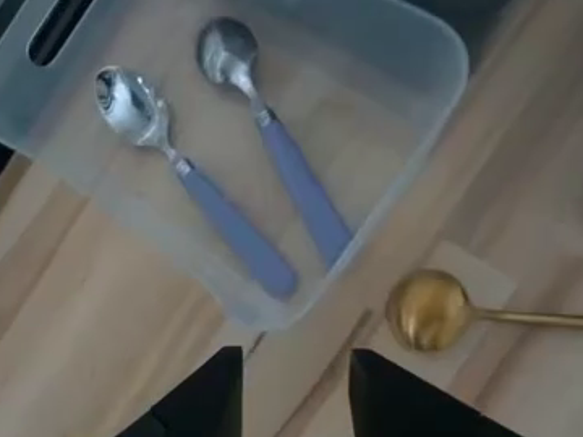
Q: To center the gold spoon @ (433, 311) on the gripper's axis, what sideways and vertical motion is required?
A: right: 75 millimeters / down: 44 millimeters
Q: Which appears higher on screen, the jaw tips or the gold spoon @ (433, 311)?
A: the gold spoon @ (433, 311)
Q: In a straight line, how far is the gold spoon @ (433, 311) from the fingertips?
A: approx. 166 millimeters
